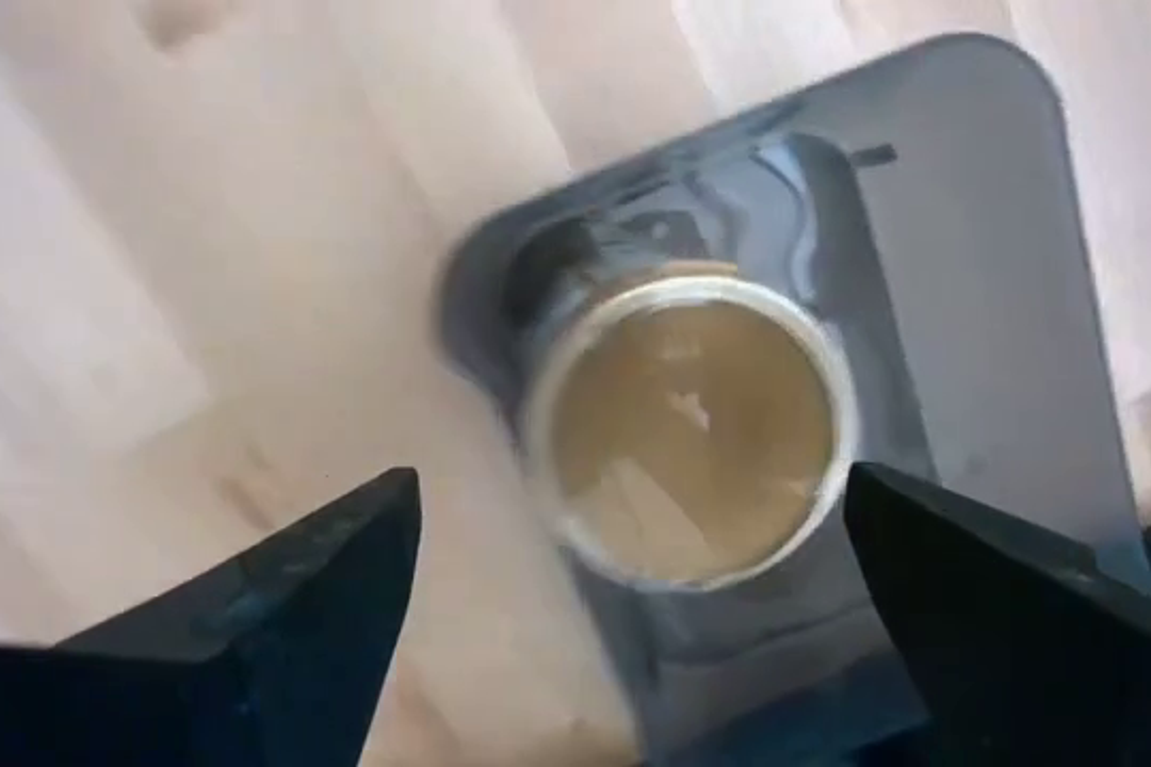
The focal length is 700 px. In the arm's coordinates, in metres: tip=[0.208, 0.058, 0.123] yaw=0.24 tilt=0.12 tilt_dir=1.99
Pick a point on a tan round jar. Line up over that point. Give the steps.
Tan round jar: pixel (685, 450)
Going straight down, the gripper lands at: (625, 468)
Gap right in the image ≈ 0.010 m
Gap up in the image ≈ 0.004 m
Image right, in the arm's axes = (cos(yaw), sin(yaw)) = (cos(0.24), sin(0.24)) = (0.971, 0.238)
Image up, in the arm's axes = (-sin(yaw), cos(yaw)) = (-0.238, 0.971)
Move = gap right · image right + gap up · image up = 0.010 · (0.971, 0.238) + 0.004 · (-0.238, 0.971) = (0.009, 0.006) m
New position = tip + move = (0.208, 0.058) + (0.009, 0.006) = (0.217, 0.064) m
Length of the move = √(0.009² + 0.006²) = 0.011 m
Already lined up (within 0.02 m)? 0.011 < 0.02, so yes
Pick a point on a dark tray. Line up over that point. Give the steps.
Dark tray: pixel (994, 280)
Going straight down, the gripper lands at: (625, 468)
Gap right in the image ≈ 0.131 m
Gap up in the image ≈ 0.023 m
Image right, in the arm's axes = (cos(yaw), sin(yaw)) = (cos(0.24), sin(0.24)) = (0.971, 0.238)
Image up, in the arm's axes = (-sin(yaw), cos(yaw)) = (-0.238, 0.971)
Move = gap right · image right + gap up · image up = 0.131 · (0.971, 0.238) + 0.023 · (-0.238, 0.971) = (0.122, 0.054) m
New position = tip + move = (0.208, 0.058) + (0.122, 0.054) = (0.330, 0.112) m
Length of the move = √(0.122² + 0.054²) = 0.133 m
Already lined up (within 0.02 m)? 0.133 ≥ 0.02, so no
